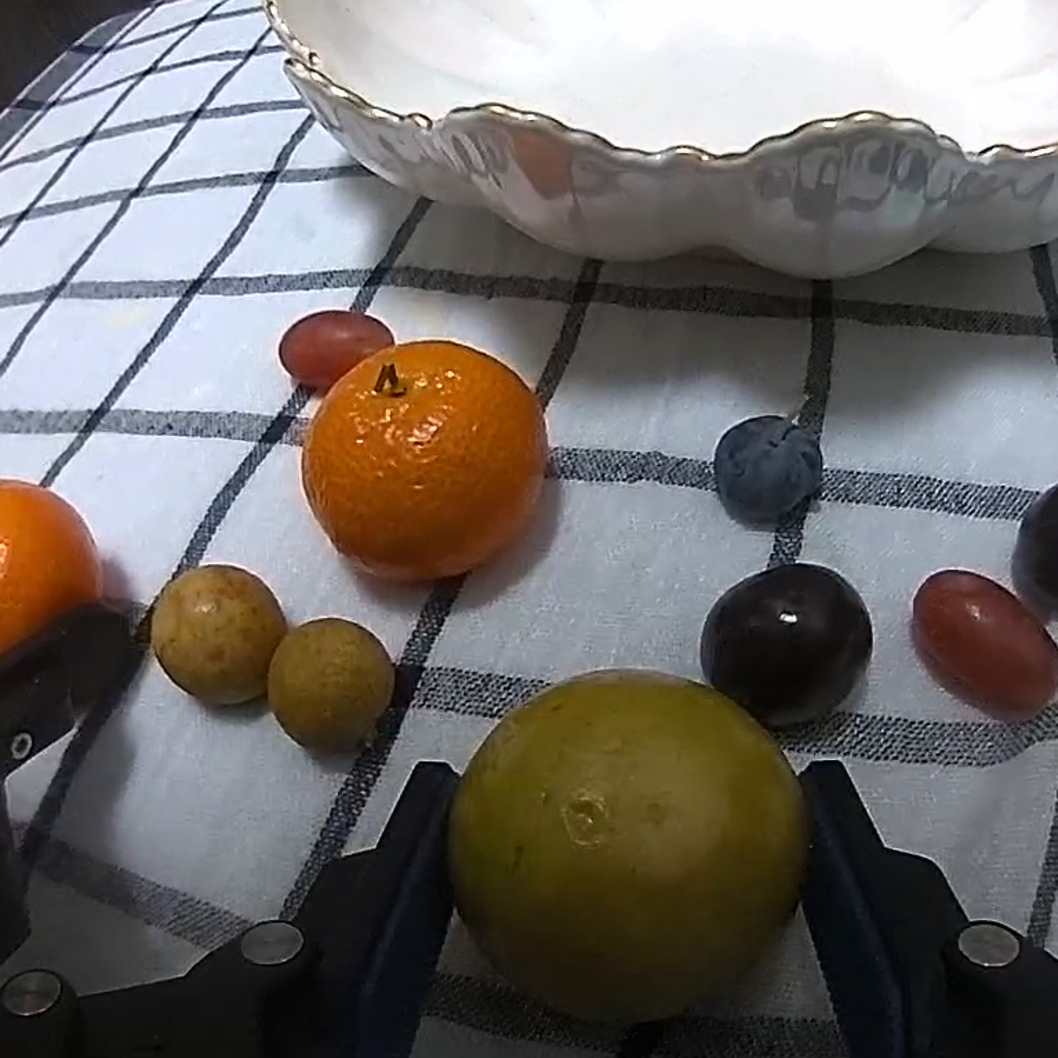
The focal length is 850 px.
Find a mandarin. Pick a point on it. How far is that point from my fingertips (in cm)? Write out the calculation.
Where the fingertips would meet: at (635, 786), depth ~ 12.9 cm
Mandarin: at (428, 447), depth ~ 14.0 cm
Ahead = object depth - fingertip depth = 14.0 - 12.9 = 1.1 cm
Right of the fingertips ~ -3.5 cm
Down from the fingertips ~ -5.4 cm
Distance = sqrt(ahead**2 + right**2 + down**2) = sqrt(1.1**2 + (-3.5)**2 + (-5.4)**2) = 6.5 cm
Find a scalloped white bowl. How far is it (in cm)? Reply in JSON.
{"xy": [826, 61], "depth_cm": 25.9}
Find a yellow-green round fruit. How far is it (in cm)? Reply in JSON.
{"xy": [628, 826], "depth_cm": 8.9}
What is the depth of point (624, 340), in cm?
19.4
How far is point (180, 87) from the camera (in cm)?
29.4
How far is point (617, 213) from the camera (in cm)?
15.4
